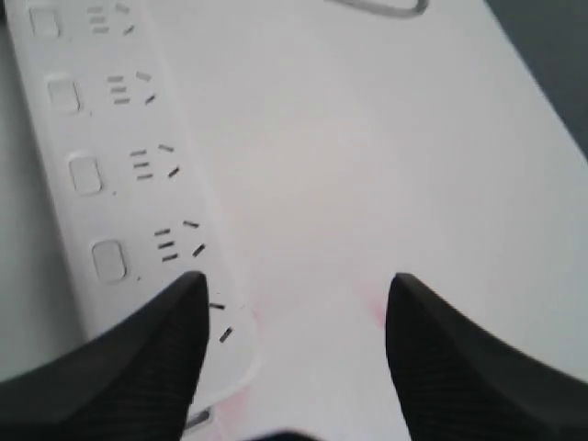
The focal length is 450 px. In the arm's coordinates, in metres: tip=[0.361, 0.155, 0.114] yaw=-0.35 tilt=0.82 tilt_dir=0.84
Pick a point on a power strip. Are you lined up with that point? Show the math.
Power strip: at (127, 184)
Going straight down, the gripper lands at: (191, 358)
Error right in the image ≈ -0.046 m
Error up in the image ≈ 0.078 m
Image right, in the arm's axes = (cos(yaw), sin(yaw)) = (cos(-0.35), sin(-0.35)) = (0.939, -0.343)
Image up, in the arm's axes = (-sin(yaw), cos(yaw)) = (0.343, 0.939)
Move = error right × image right + error up × image up = -0.046 × (0.939, -0.343) + 0.078 × (0.343, 0.939) = (-0.016, 0.089) m
New position = tip + move = (0.361, 0.155) + (-0.016, 0.089) = (0.345, 0.244) m
Distance to move = √((-0.016)² + 0.089²) = 0.090 m
Lined up (within 0.02 m)? 0.090 ≥ 0.02, so no
